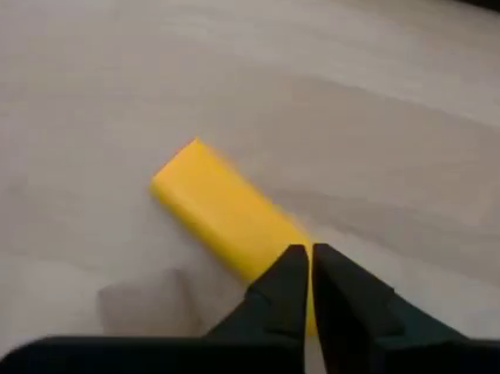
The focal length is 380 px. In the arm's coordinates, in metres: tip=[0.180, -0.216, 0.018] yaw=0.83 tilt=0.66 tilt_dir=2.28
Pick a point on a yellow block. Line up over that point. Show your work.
Yellow block: at (223, 211)
Where the gripper would land: (297, 266)
Gap right in the image ≈ -0.027 m
Gap up in the image ≈ 0.016 m
Image right, in the arm's axes = (cos(yaw), sin(yaw)) = (cos(0.83), sin(0.83)) = (0.675, 0.738)
Image up, in the arm's axes = (-sin(yaw), cos(yaw)) = (-0.738, 0.675)
Move = gap right · image right + gap up · image up = -0.027 · (0.675, 0.738) + 0.016 · (-0.738, 0.675) = (-0.030, -0.009) m
Goal = tip + move = (0.180, -0.216) + (-0.030, -0.009) = (0.150, -0.225) m
Length of the move = √((-0.030)² + (-0.009)²) = 0.031 m
Lined up before the move (within 0.02 m)? 0.031 ≥ 0.02, so no
